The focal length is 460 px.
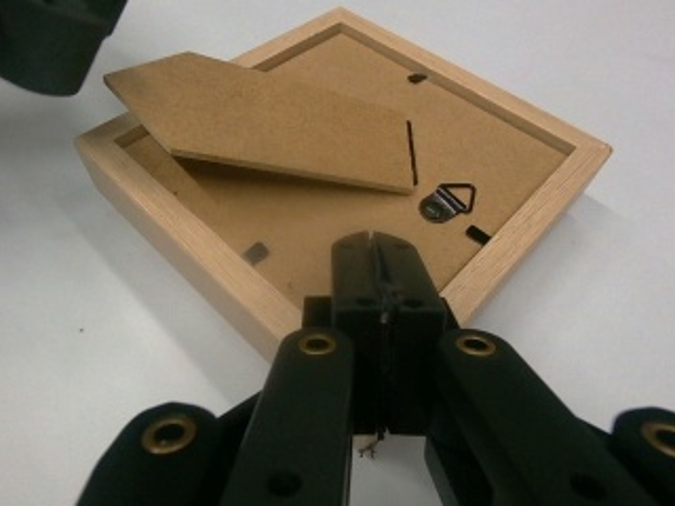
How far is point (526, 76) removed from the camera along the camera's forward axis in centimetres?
22.1

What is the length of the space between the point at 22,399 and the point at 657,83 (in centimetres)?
28.6

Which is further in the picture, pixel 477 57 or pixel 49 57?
pixel 477 57

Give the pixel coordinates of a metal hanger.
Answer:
(448, 201)

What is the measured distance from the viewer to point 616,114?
207 mm

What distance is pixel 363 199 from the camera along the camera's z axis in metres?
0.122

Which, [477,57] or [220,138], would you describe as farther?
[477,57]

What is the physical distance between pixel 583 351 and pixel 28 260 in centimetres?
17.6

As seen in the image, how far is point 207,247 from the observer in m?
0.100

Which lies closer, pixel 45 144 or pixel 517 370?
pixel 517 370

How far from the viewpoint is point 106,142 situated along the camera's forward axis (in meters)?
0.137

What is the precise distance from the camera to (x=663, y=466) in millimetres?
51

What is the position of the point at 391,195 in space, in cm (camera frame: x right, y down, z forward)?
(1.4, -1.5, 12.3)

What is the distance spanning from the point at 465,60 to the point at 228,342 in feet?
0.589

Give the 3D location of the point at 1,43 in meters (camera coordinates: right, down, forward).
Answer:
(-0.071, -0.045, 0.094)

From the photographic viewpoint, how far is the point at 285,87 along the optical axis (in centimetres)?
13.3

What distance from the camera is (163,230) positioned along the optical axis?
0.106 m

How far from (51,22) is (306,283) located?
77mm
